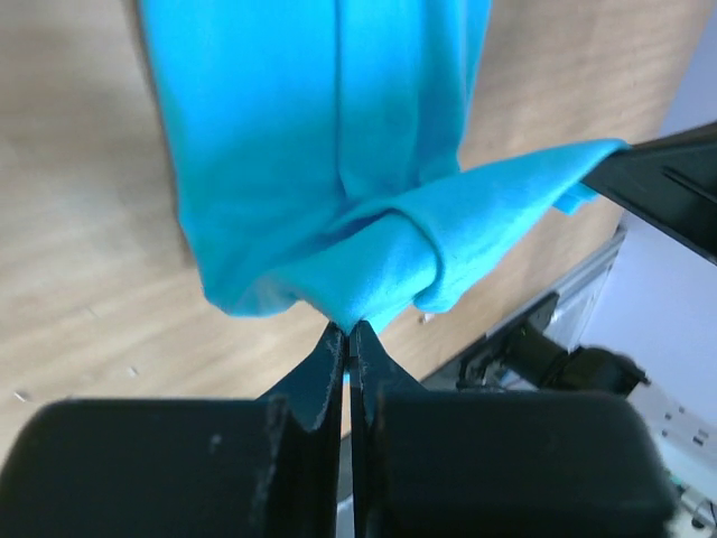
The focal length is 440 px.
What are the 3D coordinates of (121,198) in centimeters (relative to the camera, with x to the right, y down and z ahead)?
(-9.8, -3.0, 17.9)

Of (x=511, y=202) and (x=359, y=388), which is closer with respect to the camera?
(x=359, y=388)

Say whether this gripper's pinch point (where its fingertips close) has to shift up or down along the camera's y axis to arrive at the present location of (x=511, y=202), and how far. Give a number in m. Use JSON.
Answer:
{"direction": "up", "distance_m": 0.047}

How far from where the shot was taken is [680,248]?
0.66 metres

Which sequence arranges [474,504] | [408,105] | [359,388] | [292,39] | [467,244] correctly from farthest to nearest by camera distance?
1. [408,105]
2. [292,39]
3. [467,244]
4. [359,388]
5. [474,504]

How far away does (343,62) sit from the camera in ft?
0.70

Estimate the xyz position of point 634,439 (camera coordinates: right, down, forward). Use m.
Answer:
(0.021, 0.013, 0.032)

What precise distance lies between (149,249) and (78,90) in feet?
0.23

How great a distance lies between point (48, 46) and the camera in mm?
141

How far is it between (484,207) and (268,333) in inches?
6.22

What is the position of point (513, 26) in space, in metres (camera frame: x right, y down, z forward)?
(0.101, -0.161, 0.287)

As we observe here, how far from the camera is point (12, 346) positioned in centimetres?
17.9

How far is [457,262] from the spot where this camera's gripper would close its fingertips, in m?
0.05

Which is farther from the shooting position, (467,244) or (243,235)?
(243,235)

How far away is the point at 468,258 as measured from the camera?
172 millimetres

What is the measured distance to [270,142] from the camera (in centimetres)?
20.9

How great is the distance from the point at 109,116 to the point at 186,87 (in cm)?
3.0

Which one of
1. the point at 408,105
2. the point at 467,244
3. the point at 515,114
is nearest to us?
the point at 467,244

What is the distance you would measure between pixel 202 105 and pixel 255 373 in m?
0.17

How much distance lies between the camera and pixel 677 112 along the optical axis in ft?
1.88

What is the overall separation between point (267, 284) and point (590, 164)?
166 millimetres

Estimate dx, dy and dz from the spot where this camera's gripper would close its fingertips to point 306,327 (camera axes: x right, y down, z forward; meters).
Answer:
(-0.033, 0.020, 0.148)

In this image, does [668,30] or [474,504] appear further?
[668,30]

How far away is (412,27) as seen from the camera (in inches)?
8.98

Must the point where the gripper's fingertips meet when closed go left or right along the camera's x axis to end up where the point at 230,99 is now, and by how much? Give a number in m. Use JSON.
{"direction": "left", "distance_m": 0.051}

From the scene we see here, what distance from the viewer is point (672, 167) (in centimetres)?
21.4

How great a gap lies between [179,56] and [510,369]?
1.670 feet
